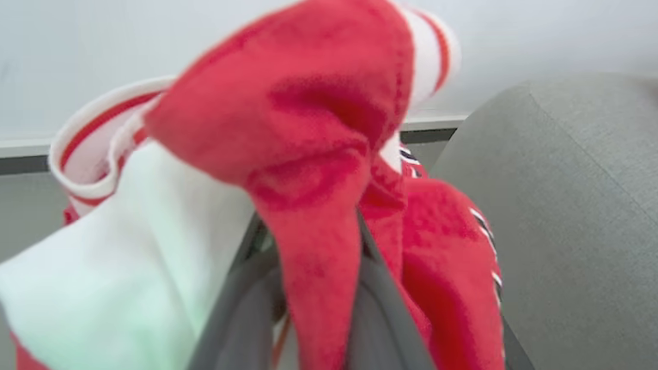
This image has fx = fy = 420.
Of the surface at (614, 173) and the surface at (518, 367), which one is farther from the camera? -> the surface at (518, 367)
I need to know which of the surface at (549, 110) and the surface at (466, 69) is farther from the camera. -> the surface at (466, 69)
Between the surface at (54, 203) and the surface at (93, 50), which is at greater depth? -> the surface at (54, 203)
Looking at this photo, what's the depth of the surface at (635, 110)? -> about 20.7 inches
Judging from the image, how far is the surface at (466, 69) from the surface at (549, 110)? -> about 13.4 inches
